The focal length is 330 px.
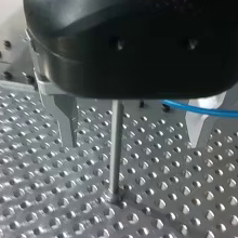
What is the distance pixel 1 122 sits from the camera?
13.90 inches

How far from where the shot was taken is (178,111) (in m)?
0.381

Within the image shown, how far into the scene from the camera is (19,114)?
0.365m

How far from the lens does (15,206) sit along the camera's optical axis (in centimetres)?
27.3

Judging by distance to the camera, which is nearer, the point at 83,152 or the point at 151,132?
the point at 83,152

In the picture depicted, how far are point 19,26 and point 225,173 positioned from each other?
39.8 cm

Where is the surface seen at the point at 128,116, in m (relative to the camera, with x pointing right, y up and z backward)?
(0.010, 0.003, -0.371)

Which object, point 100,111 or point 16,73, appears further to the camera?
point 16,73

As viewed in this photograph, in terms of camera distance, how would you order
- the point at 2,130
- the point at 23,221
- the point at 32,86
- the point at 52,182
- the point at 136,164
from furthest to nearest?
the point at 32,86
the point at 2,130
the point at 136,164
the point at 52,182
the point at 23,221

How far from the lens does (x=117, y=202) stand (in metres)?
0.281

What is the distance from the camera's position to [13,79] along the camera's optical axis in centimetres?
40.7

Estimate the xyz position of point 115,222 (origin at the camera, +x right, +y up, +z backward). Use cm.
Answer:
(-0.3, -8.4, -26.6)

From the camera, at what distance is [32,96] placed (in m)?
0.390

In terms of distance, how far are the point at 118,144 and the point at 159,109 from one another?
0.488 feet

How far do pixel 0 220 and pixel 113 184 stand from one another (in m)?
0.095

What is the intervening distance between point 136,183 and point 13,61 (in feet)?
0.854

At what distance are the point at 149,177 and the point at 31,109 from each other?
0.158 metres

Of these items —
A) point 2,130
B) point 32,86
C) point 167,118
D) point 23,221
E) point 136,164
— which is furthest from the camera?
point 32,86

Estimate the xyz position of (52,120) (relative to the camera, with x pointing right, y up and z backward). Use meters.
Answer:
(-0.073, -0.002, -0.359)

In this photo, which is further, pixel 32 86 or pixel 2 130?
pixel 32 86

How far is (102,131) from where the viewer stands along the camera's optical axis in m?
0.349

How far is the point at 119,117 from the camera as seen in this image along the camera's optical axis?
8.96 inches

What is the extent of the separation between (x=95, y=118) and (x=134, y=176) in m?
0.092
